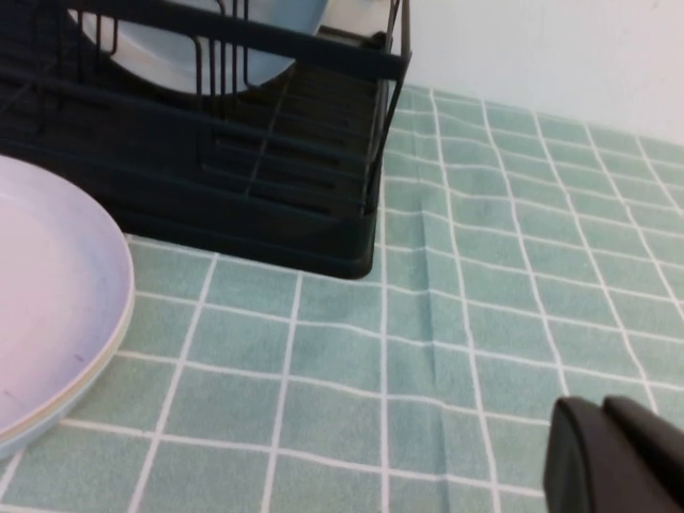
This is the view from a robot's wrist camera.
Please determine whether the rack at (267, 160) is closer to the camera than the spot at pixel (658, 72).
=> Yes.
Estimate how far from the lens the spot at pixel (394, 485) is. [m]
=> 0.284 meters.
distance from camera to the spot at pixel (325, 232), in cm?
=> 37.0 centimeters.
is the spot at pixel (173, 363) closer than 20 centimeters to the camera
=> No.
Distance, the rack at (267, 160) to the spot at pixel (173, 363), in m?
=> 0.179 meters.
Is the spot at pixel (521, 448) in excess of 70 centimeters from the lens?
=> No.
